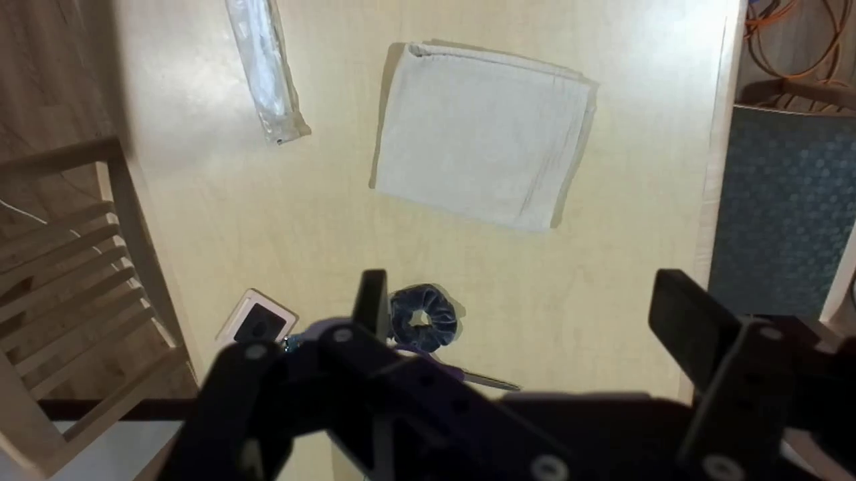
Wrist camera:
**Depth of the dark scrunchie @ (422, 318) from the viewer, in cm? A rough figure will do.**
69 centimeters

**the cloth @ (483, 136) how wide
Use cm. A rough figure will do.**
25 centimeters

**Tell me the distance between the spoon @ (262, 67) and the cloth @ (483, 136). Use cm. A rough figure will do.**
27 centimeters

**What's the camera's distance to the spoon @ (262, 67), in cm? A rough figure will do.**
57 centimeters

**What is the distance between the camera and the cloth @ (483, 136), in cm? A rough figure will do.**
58 centimeters

